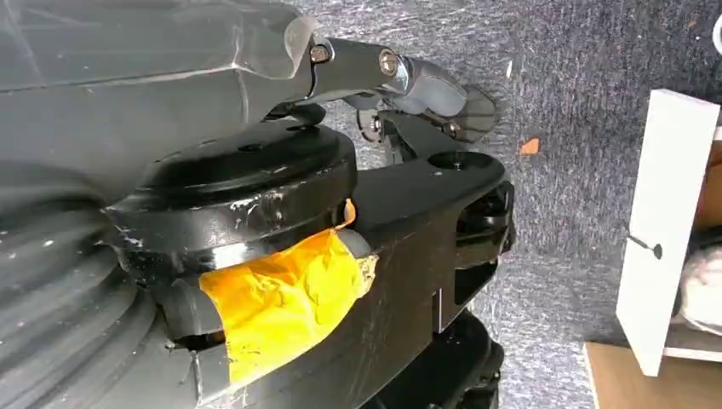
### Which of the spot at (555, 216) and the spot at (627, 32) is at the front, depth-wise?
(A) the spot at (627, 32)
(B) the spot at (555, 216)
(A) the spot at (627, 32)

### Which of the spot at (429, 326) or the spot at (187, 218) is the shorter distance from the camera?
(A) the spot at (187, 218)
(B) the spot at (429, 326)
(A) the spot at (187, 218)

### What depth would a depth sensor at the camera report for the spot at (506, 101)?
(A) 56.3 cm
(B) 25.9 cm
(A) 56.3 cm

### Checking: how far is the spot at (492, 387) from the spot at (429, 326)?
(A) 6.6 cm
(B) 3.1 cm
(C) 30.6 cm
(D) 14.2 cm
(D) 14.2 cm

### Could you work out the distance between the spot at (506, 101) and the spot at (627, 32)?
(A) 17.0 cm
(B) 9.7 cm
(A) 17.0 cm

